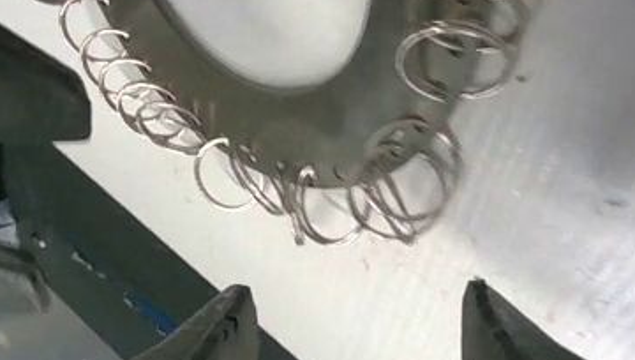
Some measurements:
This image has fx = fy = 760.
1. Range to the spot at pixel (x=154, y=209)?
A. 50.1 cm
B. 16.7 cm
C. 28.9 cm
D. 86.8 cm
C
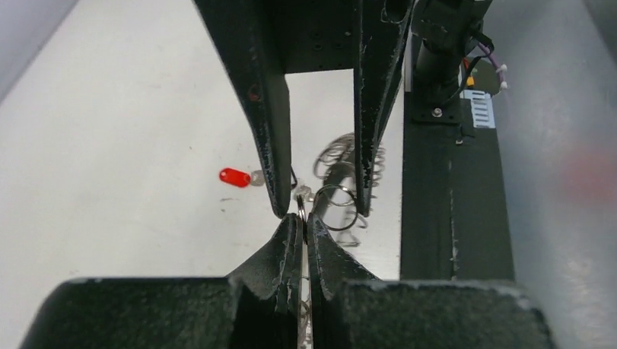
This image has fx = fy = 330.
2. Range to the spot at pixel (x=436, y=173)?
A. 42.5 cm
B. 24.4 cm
A
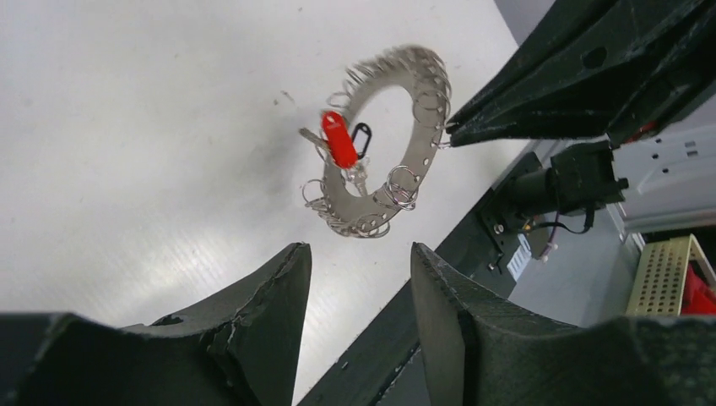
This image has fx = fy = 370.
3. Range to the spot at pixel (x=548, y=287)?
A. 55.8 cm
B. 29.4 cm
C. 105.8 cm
A
